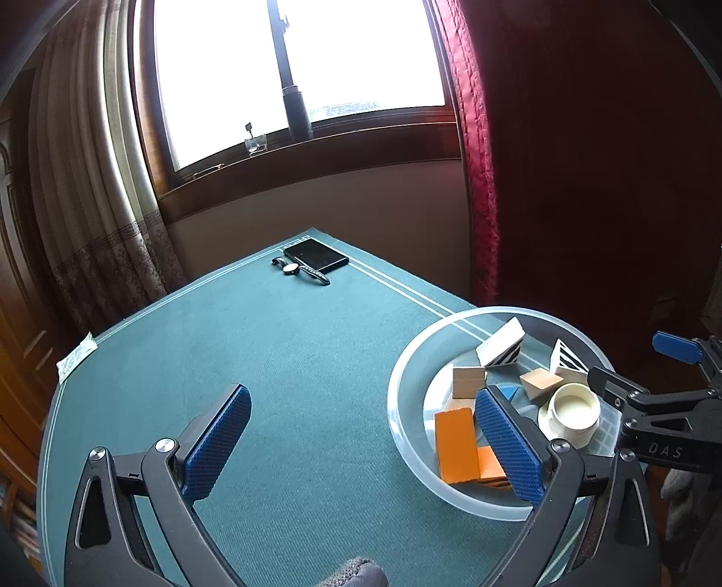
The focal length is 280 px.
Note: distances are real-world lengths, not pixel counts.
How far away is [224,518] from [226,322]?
30.8cm

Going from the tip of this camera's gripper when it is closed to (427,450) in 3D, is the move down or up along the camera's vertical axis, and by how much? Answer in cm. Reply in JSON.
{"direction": "down", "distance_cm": 8.3}

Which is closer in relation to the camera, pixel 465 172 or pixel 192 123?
pixel 465 172

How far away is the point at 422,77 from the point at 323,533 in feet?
3.459

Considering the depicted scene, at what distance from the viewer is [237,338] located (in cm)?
37.4

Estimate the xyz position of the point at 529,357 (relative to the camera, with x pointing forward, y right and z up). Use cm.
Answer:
(26.0, 18.3, -5.7)

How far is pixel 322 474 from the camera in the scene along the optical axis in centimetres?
20.2

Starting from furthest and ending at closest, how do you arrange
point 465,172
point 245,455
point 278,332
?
point 465,172
point 278,332
point 245,455

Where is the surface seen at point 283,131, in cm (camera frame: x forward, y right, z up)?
(70.1, -23.8, 52.9)

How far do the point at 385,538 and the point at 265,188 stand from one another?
847 millimetres

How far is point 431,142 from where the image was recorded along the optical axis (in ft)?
2.162

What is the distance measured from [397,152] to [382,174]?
79 millimetres

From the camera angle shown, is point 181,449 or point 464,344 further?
point 464,344

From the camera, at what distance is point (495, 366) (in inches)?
10.32

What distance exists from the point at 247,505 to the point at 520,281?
650 mm

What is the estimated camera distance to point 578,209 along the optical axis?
1.477ft

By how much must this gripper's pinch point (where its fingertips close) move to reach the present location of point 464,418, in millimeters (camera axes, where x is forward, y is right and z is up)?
(57, 78, -51)

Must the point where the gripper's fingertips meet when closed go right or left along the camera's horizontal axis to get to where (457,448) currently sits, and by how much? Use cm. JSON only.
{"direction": "right", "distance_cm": 7.2}

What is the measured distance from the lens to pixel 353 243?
83.6cm

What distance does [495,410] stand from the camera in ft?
0.298

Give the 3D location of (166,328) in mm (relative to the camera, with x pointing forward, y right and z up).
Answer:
(426, -365, -43)

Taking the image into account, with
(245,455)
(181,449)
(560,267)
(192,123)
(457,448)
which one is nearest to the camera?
(181,449)

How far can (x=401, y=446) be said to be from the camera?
0.181m

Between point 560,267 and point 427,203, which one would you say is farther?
point 427,203

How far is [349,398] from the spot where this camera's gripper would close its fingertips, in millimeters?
147

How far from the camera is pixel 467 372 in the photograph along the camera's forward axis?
22.8 cm

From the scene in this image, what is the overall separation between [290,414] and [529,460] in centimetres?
23.9
